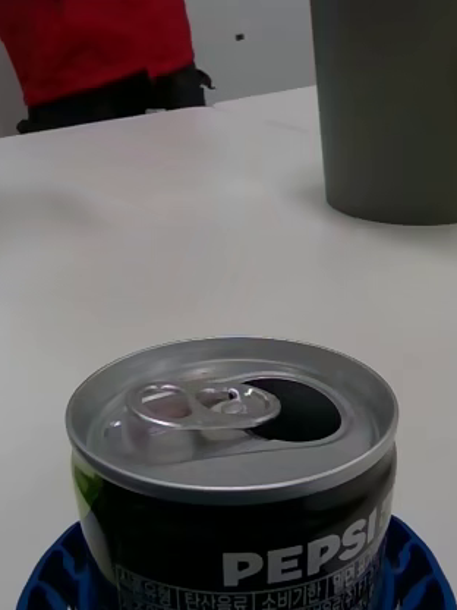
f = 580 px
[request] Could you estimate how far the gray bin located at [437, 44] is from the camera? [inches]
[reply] 15.5
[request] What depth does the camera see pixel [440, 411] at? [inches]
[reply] 10.3
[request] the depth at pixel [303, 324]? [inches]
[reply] 13.3
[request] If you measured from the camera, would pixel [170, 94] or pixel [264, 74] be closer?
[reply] pixel [170, 94]
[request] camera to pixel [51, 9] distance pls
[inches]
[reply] 39.9
